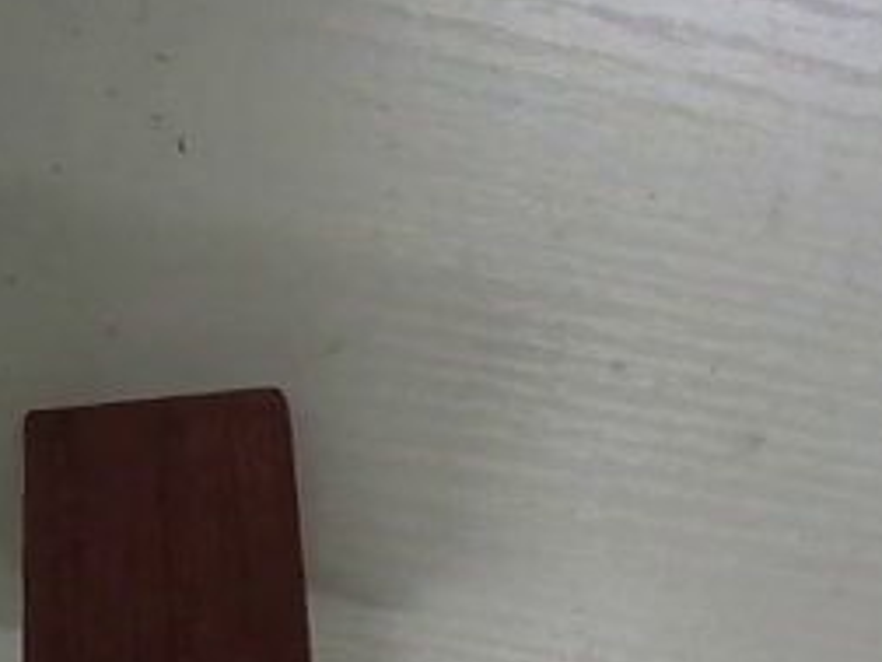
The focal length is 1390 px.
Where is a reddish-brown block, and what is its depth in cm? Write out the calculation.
Pixel: (166, 600)
Edges: (26, 594), (302, 571)
Size in pixels = √((302 − 26)² + (594 − 571)²) = 277 px
Actual size ≈ 2.9 cm
Depth = focal length × actual size ÷ size in pixels = 1390 × 2.9 ÷ 277 = 14.6 cm
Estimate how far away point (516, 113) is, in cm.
14.0
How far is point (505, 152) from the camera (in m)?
0.141
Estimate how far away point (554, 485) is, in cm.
15.6
